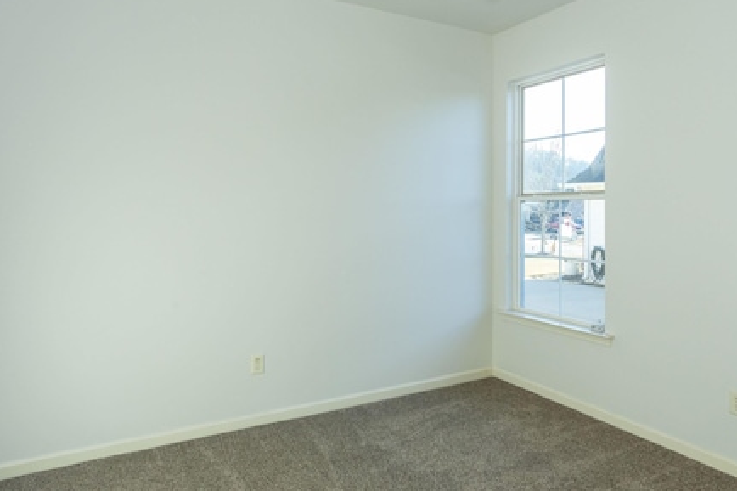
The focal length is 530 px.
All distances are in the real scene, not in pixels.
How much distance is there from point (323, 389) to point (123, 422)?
113 centimetres

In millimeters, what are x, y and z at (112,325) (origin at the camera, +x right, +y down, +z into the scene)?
(-1320, 411, 2848)

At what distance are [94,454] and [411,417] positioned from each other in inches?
67.8

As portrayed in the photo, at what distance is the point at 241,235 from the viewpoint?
3.13m

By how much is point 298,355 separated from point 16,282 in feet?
4.97

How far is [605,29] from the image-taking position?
3046mm

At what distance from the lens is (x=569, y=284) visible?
3472mm

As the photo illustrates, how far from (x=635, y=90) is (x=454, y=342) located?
2049 mm

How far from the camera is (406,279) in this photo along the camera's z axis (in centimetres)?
366

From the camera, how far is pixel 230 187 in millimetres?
3076

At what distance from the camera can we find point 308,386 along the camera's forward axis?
3.38 metres

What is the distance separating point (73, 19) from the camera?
8.83ft

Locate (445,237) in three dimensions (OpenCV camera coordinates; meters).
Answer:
(0.56, -0.06, 3.79)

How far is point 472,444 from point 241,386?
136cm

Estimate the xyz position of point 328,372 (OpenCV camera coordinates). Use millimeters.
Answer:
(-247, 809, 3435)

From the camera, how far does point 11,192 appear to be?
261 cm

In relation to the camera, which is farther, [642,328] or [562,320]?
[562,320]

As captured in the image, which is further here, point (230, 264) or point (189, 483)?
point (230, 264)

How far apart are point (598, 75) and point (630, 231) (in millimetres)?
1009

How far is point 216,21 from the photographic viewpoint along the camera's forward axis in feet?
9.84

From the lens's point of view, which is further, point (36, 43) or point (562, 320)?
point (562, 320)
